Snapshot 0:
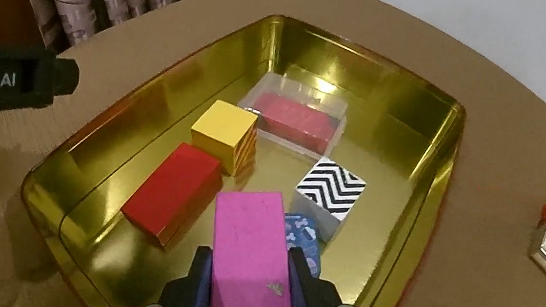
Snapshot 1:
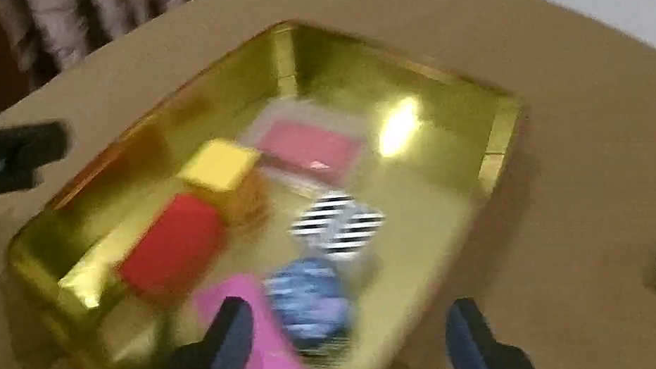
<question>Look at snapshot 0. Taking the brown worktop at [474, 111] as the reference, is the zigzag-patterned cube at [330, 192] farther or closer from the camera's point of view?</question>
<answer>Closer.</answer>
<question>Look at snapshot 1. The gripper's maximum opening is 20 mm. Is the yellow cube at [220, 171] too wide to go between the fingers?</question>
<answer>Yes.</answer>
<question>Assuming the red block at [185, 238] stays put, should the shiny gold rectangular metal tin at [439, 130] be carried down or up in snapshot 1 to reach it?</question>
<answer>Down.</answer>
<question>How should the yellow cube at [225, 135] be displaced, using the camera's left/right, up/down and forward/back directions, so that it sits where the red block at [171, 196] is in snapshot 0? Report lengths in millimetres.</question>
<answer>31 mm to the left / 36 mm down / 9 mm back.</answer>
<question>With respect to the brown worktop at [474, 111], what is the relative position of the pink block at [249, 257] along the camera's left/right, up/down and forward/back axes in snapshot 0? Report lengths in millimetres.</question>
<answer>225 mm to the left / 88 mm down / 127 mm back.</answer>
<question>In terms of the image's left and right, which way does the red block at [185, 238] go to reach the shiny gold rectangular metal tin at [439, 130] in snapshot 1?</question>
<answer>Right.</answer>
